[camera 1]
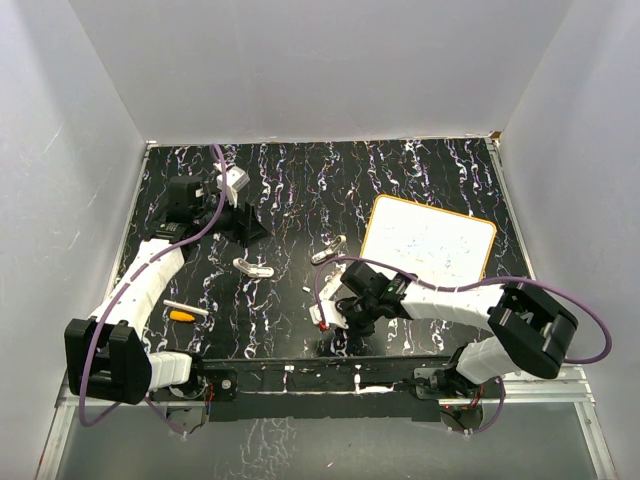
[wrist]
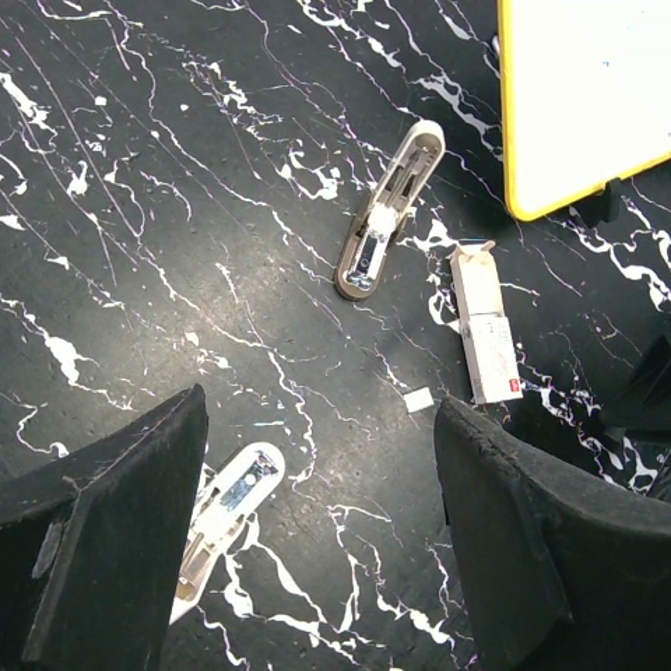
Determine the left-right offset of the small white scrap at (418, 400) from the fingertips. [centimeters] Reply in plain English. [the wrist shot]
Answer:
That's 6.2cm to the right.
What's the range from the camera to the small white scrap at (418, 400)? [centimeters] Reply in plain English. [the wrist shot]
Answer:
The depth is 35.2cm.
